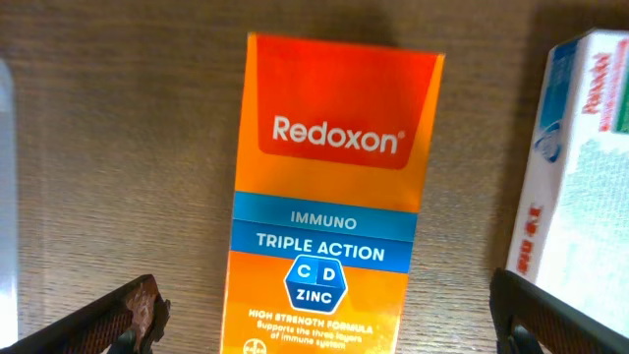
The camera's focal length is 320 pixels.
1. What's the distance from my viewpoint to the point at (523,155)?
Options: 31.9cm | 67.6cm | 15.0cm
15.0cm
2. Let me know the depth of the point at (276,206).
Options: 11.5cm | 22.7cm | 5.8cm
11.5cm
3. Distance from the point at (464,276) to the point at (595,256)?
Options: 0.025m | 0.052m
0.052m
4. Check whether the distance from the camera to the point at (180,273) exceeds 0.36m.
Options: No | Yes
No
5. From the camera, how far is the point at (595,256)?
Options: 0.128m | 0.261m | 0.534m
0.128m
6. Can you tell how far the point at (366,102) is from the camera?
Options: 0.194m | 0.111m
0.111m
